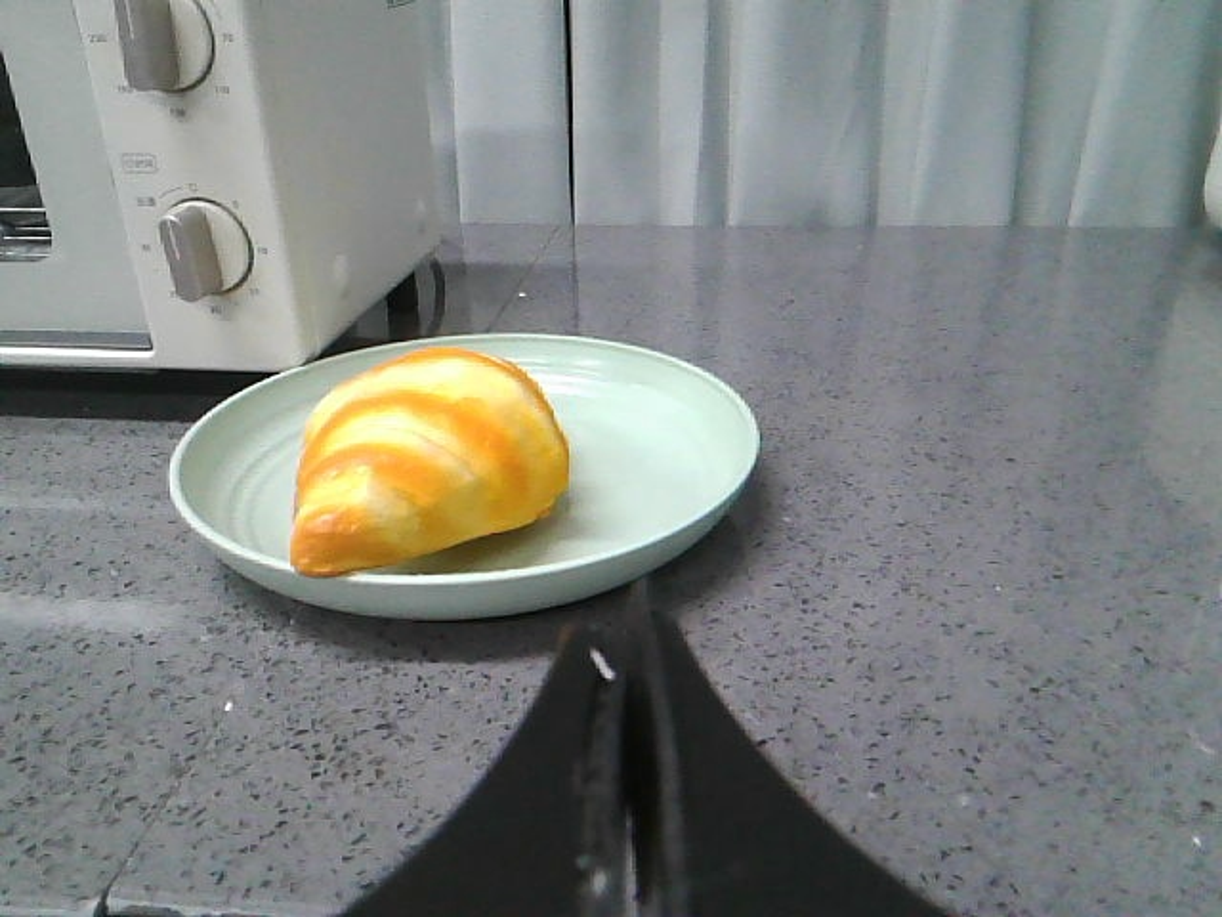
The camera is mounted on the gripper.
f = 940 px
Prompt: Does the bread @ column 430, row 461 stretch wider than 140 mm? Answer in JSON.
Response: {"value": false}

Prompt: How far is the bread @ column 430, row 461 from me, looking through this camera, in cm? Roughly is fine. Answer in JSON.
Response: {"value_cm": 26}

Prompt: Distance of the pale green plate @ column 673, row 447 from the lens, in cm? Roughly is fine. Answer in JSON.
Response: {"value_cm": 36}

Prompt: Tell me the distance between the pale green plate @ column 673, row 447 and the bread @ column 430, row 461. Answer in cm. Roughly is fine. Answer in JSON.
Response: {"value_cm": 13}

